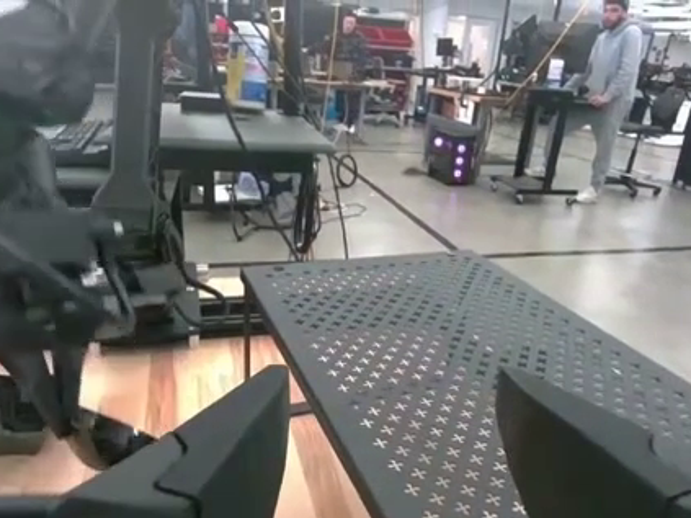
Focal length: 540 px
the perforated stand @ (x=399, y=329) lateral offset from jaws: 28 mm right
jaw tips to the perforated stand @ (x=399, y=329) forward along the tool axis: 248 mm
